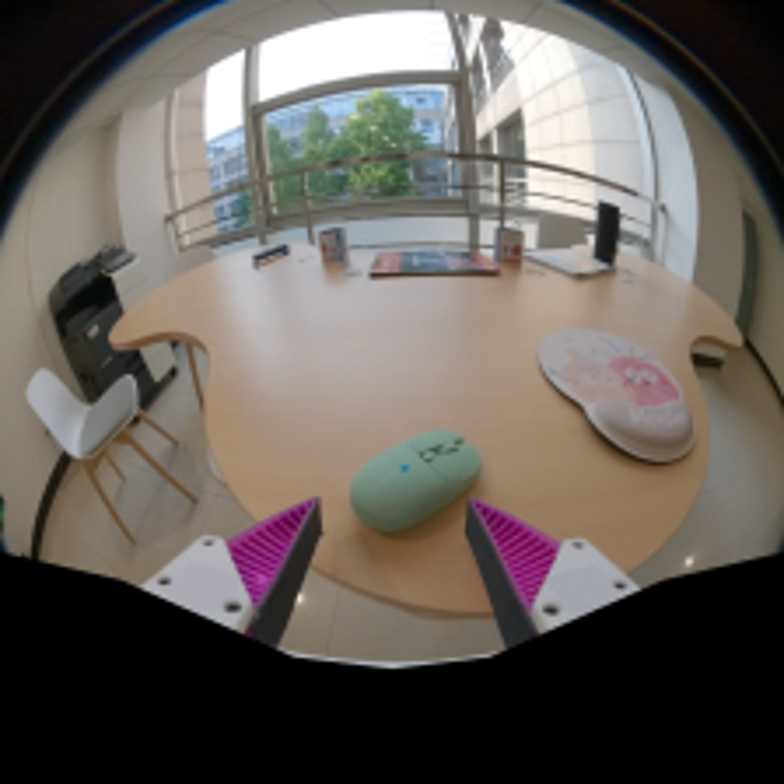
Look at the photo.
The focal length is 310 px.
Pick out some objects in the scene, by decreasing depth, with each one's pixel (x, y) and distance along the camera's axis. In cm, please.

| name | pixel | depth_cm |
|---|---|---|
| small card box | [334, 243] | 70.4 |
| red book | [386, 264] | 65.9 |
| small card box | [509, 243] | 62.0 |
| pink mouse pad | [607, 376] | 30.3 |
| green computer mouse | [404, 484] | 19.4 |

